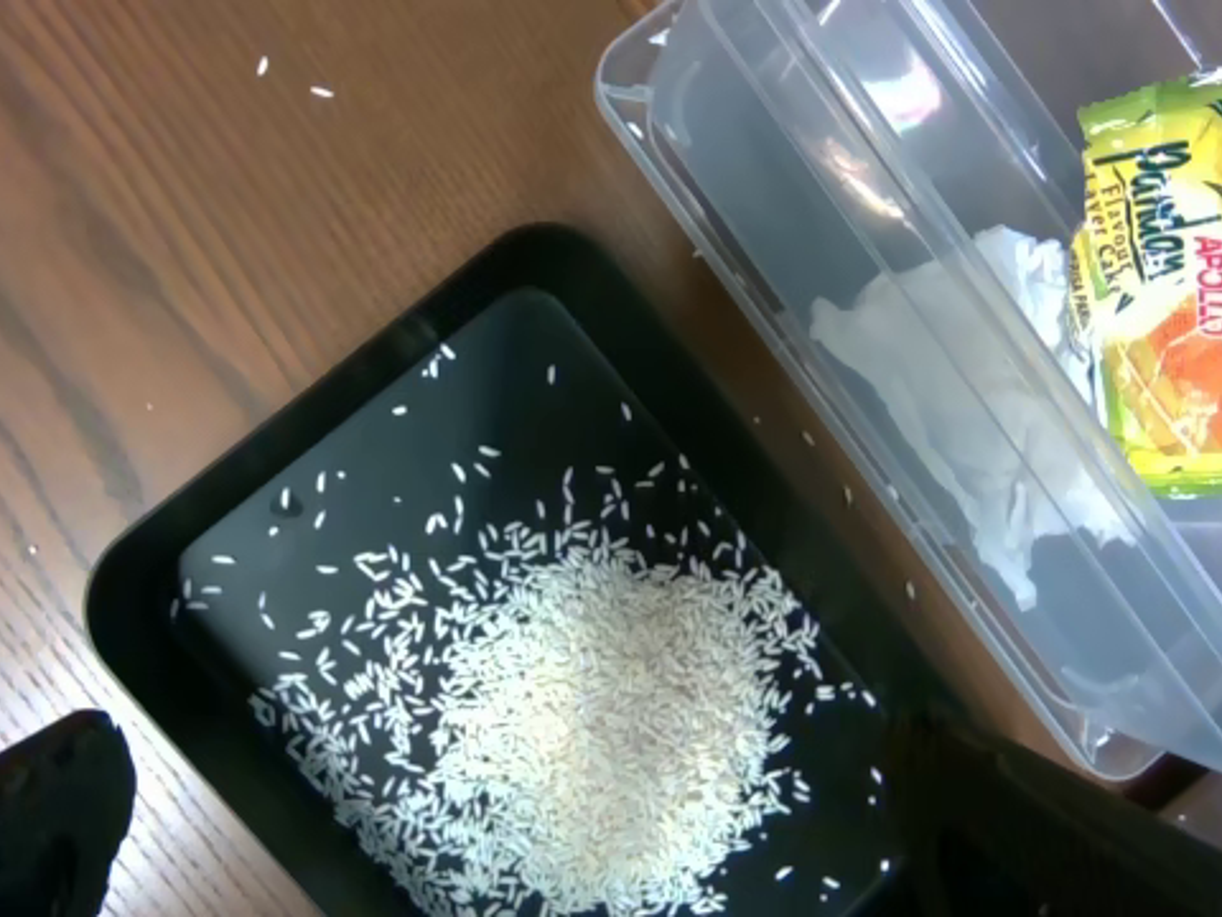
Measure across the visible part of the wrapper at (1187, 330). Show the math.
Physical size ≈ 13.2 cm
Endpoints: (1167, 81), (1201, 495)
Size in pixels = √((1201 − 1167)² + (495 − 81)²) = 415 px
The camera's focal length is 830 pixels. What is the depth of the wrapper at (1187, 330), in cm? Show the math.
Distance from the camera = focal length × physical size ÷ size in pixels = 830 × 13.2 ÷ 415 = 26.4 cm
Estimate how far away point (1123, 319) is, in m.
0.27
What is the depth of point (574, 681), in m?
0.28
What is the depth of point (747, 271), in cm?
29.3
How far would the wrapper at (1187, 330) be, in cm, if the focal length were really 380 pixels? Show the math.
Distance from the camera = focal length × physical size ÷ size in pixels = 380 × 13.2 ÷ 415 = 12.1 cm
